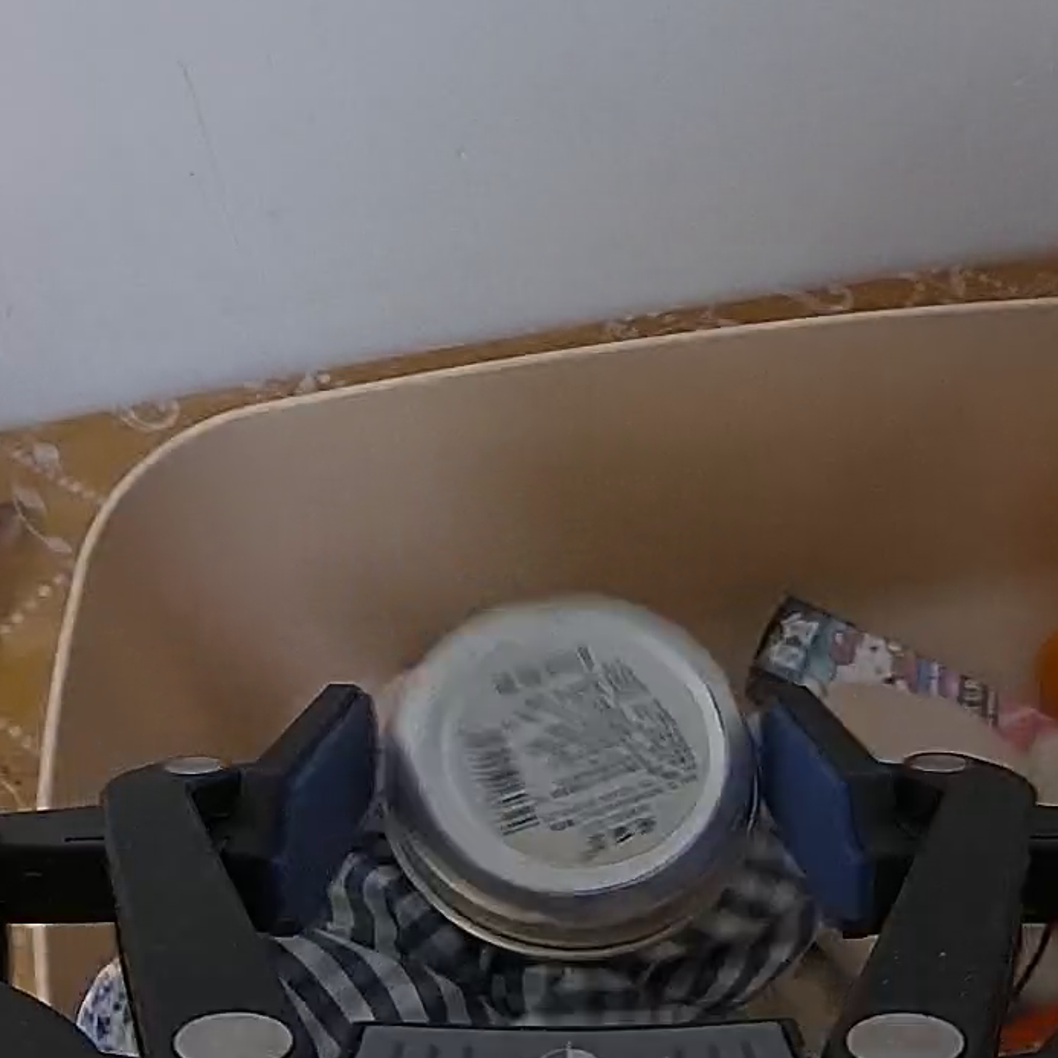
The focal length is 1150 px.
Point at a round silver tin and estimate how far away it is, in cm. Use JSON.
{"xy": [570, 785], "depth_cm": 13.1}
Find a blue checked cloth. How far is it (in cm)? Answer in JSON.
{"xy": [391, 958], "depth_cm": 13.0}
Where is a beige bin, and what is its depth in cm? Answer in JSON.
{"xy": [942, 475], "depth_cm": 27.9}
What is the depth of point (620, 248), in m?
0.39
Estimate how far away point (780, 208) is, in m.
0.39
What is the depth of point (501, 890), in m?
0.12
